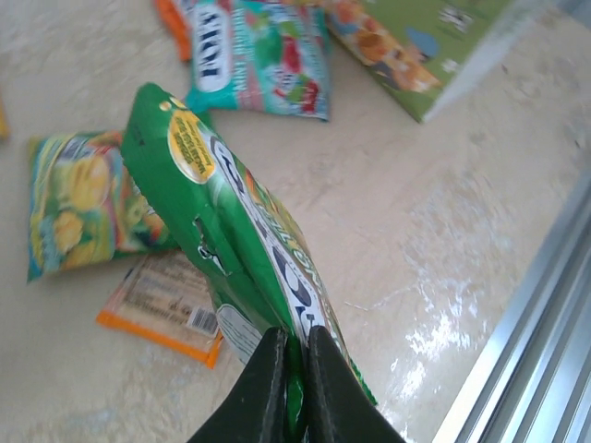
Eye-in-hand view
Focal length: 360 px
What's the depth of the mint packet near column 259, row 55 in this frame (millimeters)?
~358 millimeters
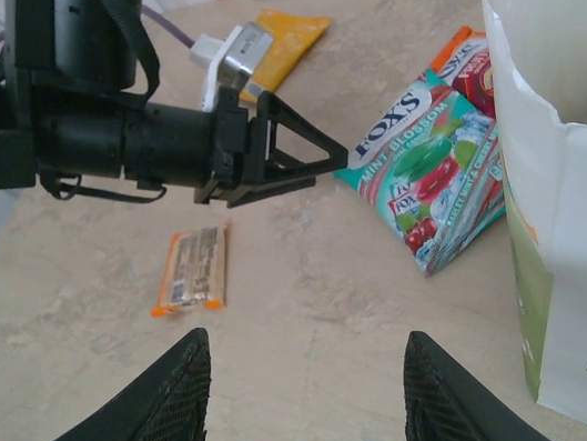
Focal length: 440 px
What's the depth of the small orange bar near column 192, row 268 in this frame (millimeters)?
~450 millimeters
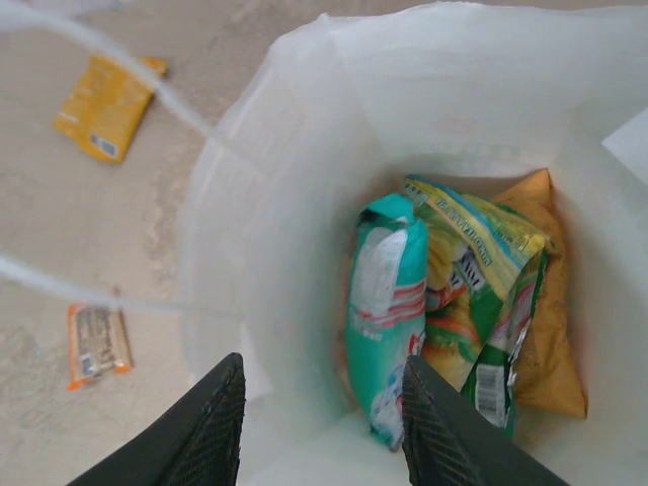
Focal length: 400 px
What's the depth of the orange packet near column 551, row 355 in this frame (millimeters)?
~239 millimeters
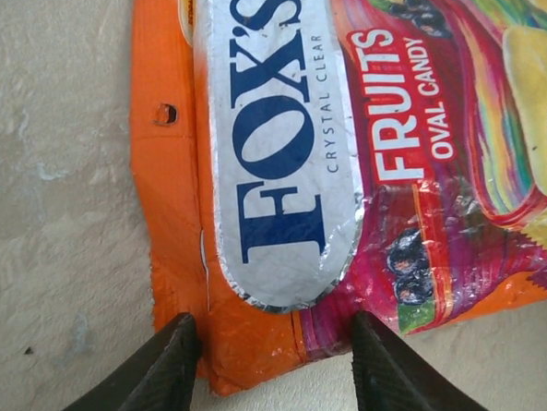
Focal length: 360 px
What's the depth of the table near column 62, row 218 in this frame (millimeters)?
~91 millimeters
